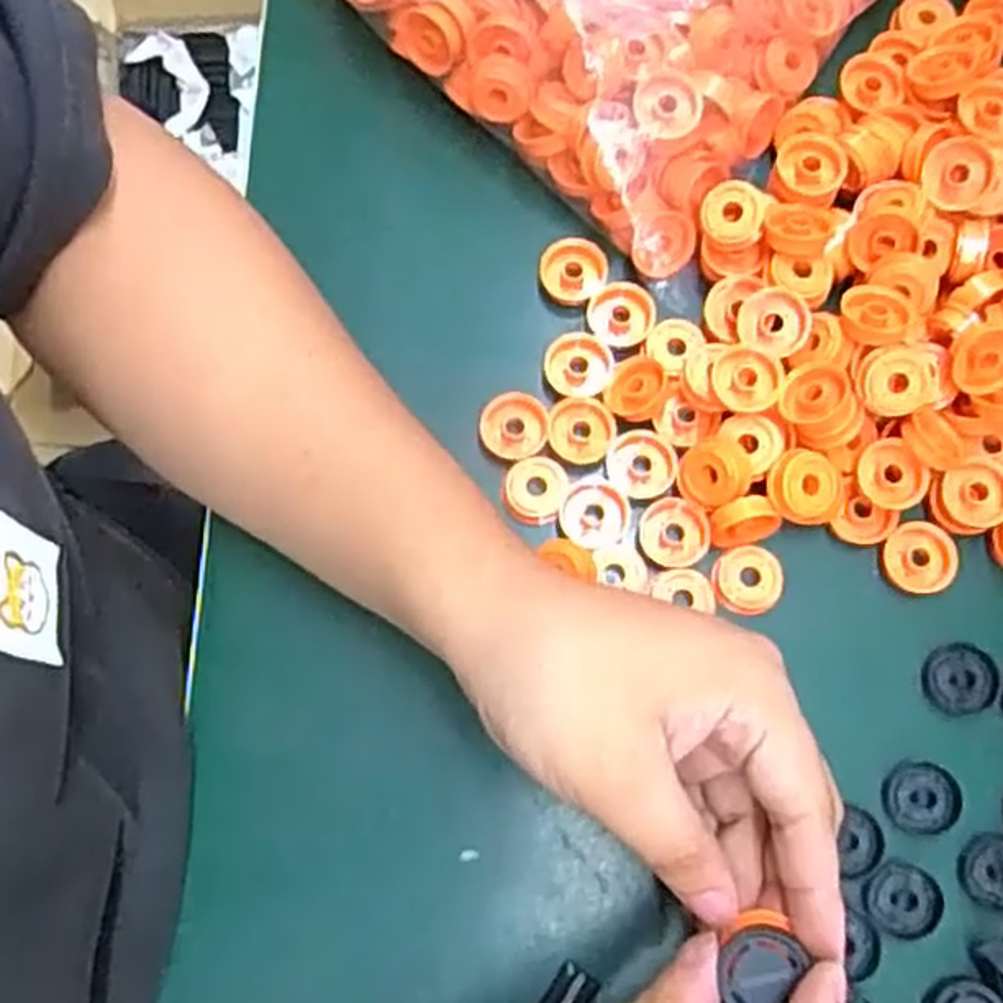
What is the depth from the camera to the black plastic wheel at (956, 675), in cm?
37.6
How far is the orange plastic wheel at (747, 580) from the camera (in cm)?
38.2
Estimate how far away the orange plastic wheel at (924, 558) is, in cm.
38.5
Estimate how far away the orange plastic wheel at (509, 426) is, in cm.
39.6
